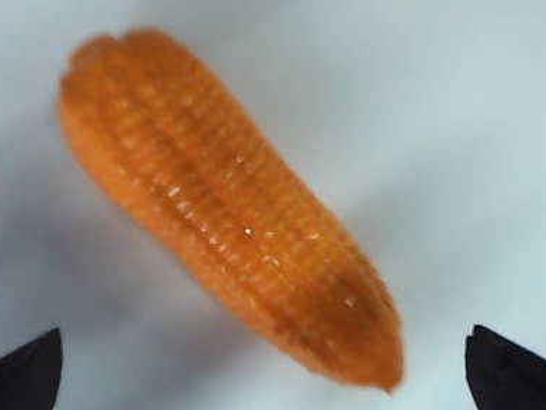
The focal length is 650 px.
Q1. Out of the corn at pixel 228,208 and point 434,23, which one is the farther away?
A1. Point 434,23 is further.

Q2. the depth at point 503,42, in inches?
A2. Close to 9.8 in.

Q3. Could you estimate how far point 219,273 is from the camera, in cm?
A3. Depth: 18.8 cm.

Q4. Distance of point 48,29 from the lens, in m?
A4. The camera is 0.231 m from point 48,29.

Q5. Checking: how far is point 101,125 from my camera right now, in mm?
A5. 184 mm, roughly.

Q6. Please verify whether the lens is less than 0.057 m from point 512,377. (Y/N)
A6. N

